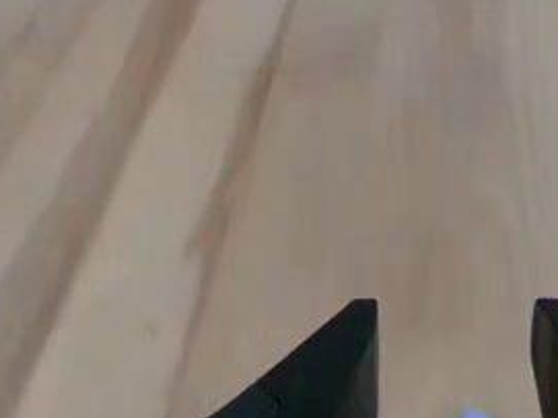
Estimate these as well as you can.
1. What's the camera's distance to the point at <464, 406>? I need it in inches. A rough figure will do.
9 in
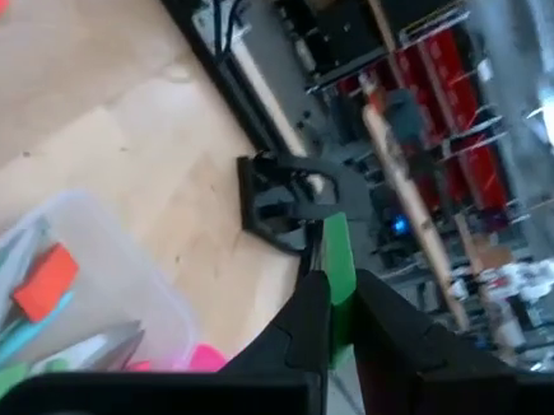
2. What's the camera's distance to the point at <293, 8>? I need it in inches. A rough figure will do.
163 in
